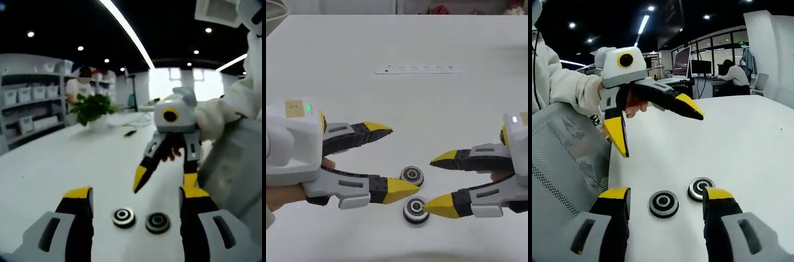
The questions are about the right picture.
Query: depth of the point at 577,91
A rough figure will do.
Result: Approximately 0.23 m.
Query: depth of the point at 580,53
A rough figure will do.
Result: Approximately 3.23 m.
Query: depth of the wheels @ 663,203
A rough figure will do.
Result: Approximately 0.14 m.
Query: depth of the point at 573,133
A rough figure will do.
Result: Approximately 0.22 m.
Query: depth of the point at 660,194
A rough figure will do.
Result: Approximately 0.16 m.
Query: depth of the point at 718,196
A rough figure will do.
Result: Approximately 0.08 m.
